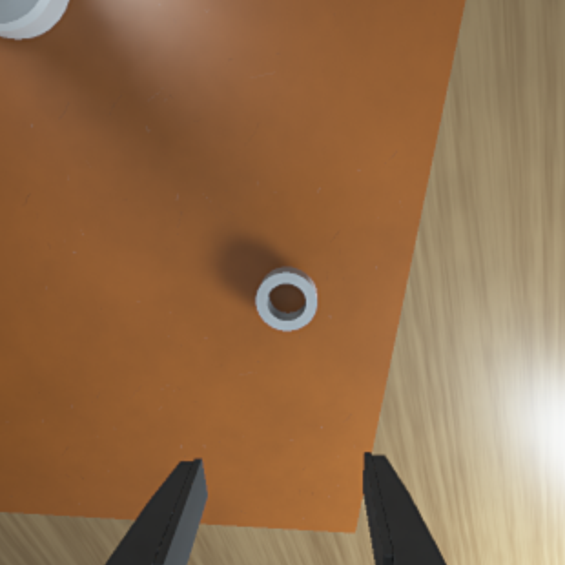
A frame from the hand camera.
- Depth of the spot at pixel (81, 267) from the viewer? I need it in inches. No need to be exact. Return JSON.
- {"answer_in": 14}
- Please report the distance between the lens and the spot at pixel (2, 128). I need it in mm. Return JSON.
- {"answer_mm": 333}
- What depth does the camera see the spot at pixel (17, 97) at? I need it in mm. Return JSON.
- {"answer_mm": 327}
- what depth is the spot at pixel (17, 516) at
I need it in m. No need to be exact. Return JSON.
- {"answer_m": 0.44}
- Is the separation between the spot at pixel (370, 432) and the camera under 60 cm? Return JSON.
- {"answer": true}
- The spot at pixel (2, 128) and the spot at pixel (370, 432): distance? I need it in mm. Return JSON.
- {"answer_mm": 386}
